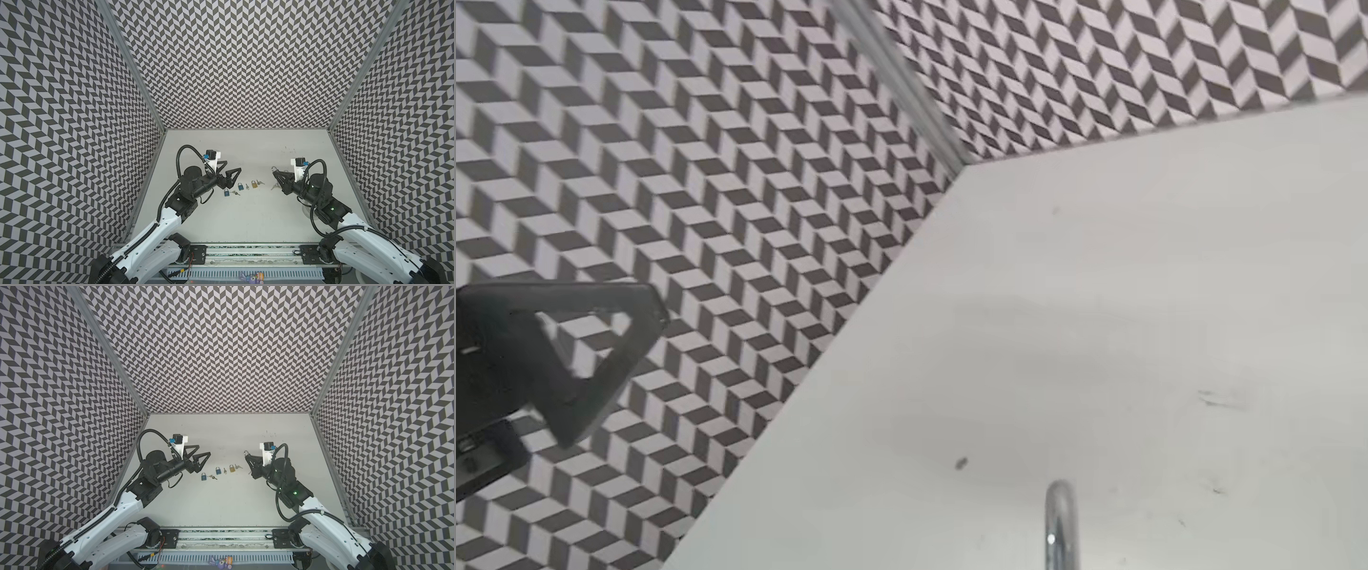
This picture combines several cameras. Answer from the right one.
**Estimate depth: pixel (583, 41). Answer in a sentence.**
It's about 29.1 inches away.

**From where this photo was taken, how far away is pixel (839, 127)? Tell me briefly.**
About 34.6 inches from the camera.

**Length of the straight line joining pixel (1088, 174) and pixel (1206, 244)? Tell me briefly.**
8.2 inches or so.

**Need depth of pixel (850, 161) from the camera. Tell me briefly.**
About 35.0 inches from the camera.

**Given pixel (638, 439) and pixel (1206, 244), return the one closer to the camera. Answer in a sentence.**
It's pixel (1206, 244).

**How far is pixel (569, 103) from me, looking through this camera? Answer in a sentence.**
The depth is 28.8 inches.

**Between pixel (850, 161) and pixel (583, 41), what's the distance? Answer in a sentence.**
I'd say 11.4 inches.

